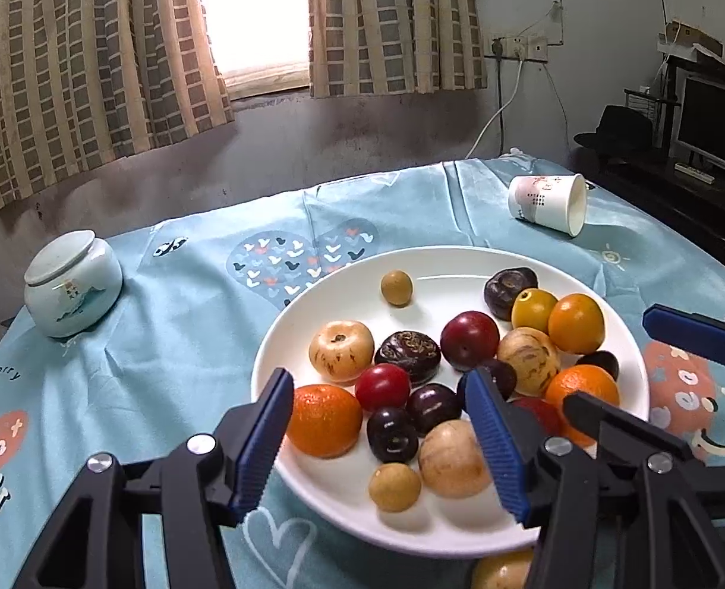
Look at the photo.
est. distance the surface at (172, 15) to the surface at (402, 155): 74.8cm
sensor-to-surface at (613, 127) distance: 85.6cm
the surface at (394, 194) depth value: 48.0cm
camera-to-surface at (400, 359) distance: 22.5cm
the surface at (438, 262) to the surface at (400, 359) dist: 12.1cm
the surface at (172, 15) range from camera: 56.2cm
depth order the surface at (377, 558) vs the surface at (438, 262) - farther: the surface at (438, 262)
